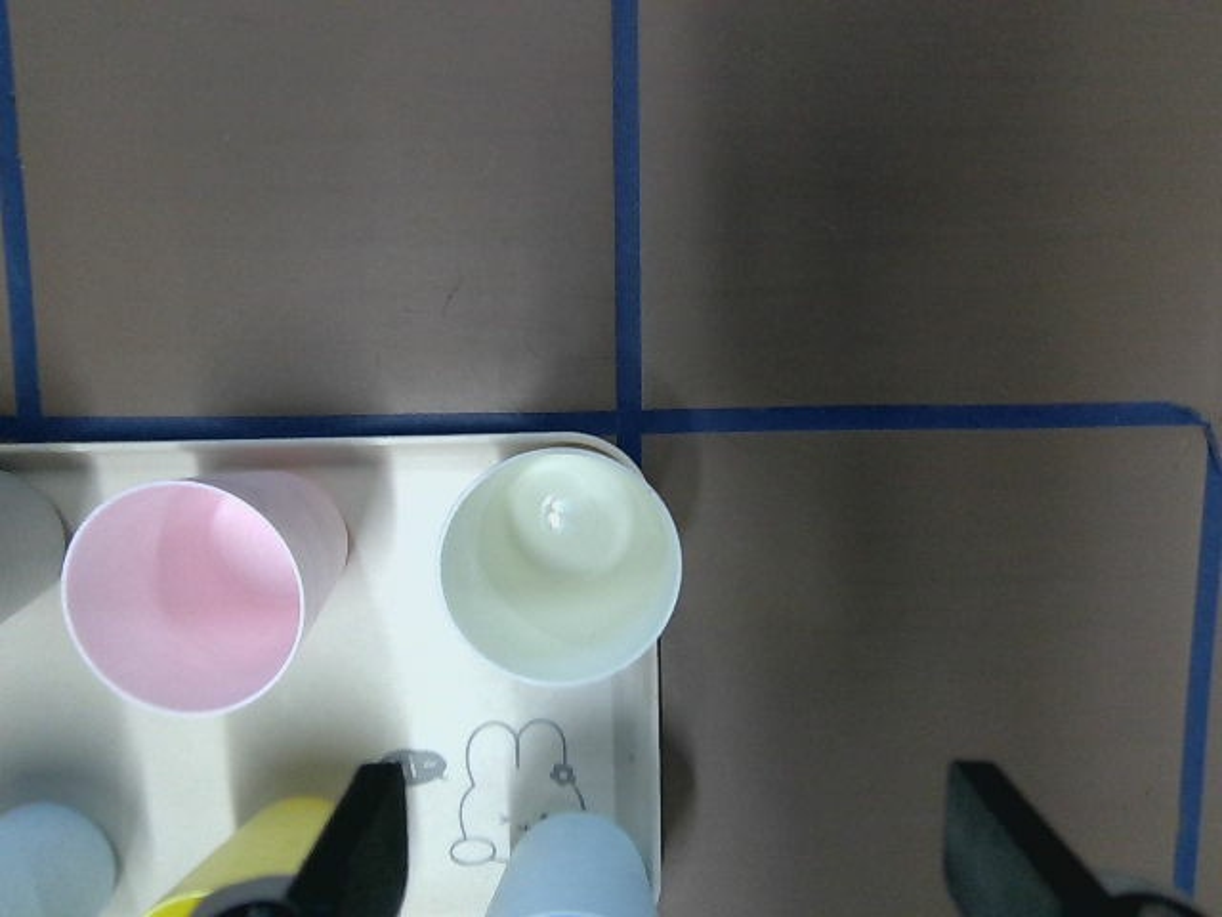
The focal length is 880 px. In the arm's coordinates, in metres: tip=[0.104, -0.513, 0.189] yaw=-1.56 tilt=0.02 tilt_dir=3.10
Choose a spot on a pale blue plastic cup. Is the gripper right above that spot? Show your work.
Pale blue plastic cup: at (575, 868)
Spot straight below the gripper: (653, 580)
Gap right in the image ≈ -0.029 m
Gap up in the image ≈ -0.112 m
Image right, in the arm's axes = (cos(yaw), sin(yaw)) = (cos(-1.56), sin(-1.56)) = (0.011, -1.000)
Image up, in the arm's axes = (-sin(yaw), cos(yaw)) = (1.000, 0.011)
Move = gap right × image right + gap up × image up = -0.029 × (0.011, -1.000) + (-0.112) × (1.000, 0.011) = (-0.112, 0.028) m
New position = tip + move = (0.104, -0.513) + (-0.112, 0.028) = (-0.008, -0.485) m
Length of the move = √((-0.112)² + 0.028²) = 0.115 m
Lined up (within 0.02 m)? 0.115 ≥ 0.02, so no
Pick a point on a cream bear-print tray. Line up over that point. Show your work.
Cream bear-print tray: at (499, 753)
Spot straight below the gripper: (653, 580)
Gap right in the image ≈ -0.063 m
Gap up in the image ≈ -0.089 m
Image right, in the arm's axes = (cos(yaw), sin(yaw)) = (cos(-1.56), sin(-1.56)) = (0.011, -1.000)
Image up, in the arm's axes = (-sin(yaw), cos(yaw)) = (1.000, 0.011)
Move = gap right × image right + gap up × image up = -0.063 × (0.011, -1.000) + (-0.089) × (1.000, 0.011) = (-0.090, 0.062) m
New position = tip + move = (0.104, -0.513) + (-0.090, 0.062) = (0.014, -0.451) m
Length of the move = √((-0.090)² + 0.062²) = 0.109 m
Lined up before moving (within 0.02 m)? 0.109 ≥ 0.02, so no
